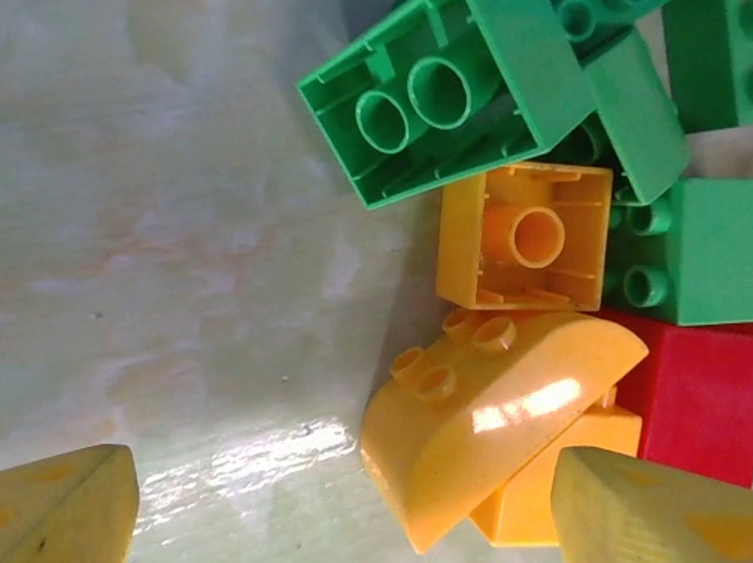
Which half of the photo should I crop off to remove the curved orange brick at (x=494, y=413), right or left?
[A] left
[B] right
B
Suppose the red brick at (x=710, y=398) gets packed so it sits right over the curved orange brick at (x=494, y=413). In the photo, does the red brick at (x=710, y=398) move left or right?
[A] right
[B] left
B
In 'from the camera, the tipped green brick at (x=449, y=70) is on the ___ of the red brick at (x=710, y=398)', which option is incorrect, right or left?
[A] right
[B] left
A
